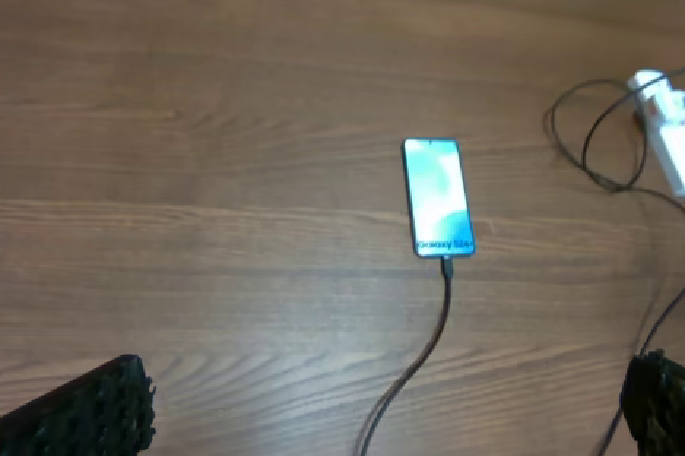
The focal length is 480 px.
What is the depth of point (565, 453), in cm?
51.5
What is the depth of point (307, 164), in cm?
57.5
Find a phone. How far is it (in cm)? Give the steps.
Location: (440, 215)
Opposite edges: (409, 201), (464, 193)
Span in pixels = √((464 - 409)² + (201 - 193)²) = 56 px
True span ≈ 7.3 cm
Distance = focal length · true span / span in pixels = 480 · 7.3 / 56 = 62.6 cm
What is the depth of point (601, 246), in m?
0.63
